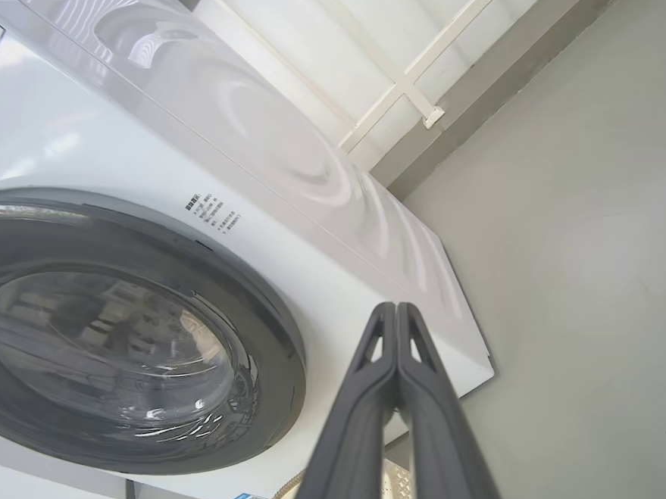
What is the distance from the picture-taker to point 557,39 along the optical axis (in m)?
0.857

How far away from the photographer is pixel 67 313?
1.765 ft

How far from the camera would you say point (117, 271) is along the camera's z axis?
1.286 ft

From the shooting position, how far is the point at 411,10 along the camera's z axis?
0.962m

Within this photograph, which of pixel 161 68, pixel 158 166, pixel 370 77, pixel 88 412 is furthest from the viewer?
pixel 370 77

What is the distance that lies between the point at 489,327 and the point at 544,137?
1.478 ft

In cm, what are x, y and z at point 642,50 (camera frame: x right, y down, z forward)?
(61.3, -40.0, 64.2)

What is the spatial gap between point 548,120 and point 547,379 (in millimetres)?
588

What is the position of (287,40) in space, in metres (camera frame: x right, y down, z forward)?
(-0.120, -0.558, 0.999)

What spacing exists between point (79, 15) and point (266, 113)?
0.226 metres

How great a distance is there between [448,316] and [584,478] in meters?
0.248

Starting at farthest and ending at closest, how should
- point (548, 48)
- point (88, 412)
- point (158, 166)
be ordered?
point (548, 48) → point (88, 412) → point (158, 166)

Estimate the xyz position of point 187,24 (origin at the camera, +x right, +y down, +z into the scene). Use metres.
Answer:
(-0.206, -0.321, 0.548)

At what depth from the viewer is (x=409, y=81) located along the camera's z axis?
39.45 inches

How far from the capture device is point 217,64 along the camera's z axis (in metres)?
0.532

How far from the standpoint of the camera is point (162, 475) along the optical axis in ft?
1.957

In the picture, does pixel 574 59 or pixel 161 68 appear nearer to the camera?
pixel 161 68

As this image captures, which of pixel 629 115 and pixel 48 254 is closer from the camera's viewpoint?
pixel 48 254

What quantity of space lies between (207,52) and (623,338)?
2.194ft

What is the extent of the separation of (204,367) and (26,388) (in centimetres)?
22.5

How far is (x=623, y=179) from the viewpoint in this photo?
0.532m

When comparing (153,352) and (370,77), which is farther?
(370,77)

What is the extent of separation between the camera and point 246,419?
0.506 m
